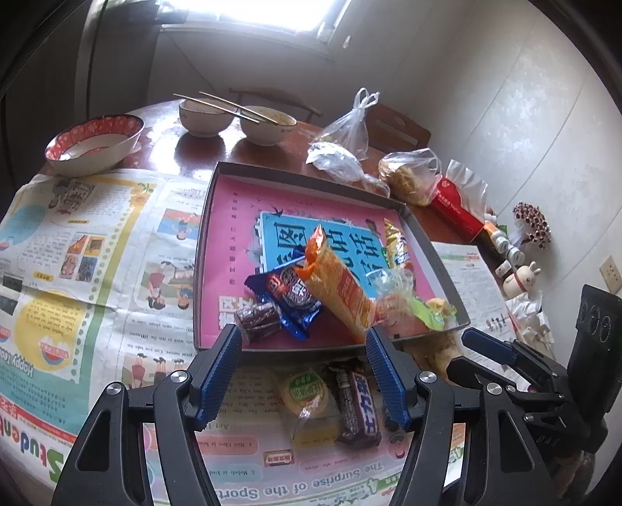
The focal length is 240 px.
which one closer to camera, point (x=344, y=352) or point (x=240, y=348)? point (x=240, y=348)
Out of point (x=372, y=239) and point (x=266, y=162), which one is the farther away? point (x=266, y=162)
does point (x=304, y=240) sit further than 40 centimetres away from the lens No.
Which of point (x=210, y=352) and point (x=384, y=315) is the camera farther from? point (x=384, y=315)
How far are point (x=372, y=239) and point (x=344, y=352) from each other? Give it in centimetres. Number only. 18.6
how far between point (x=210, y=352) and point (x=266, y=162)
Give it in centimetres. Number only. 36.7
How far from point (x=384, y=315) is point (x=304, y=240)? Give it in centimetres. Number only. 11.9
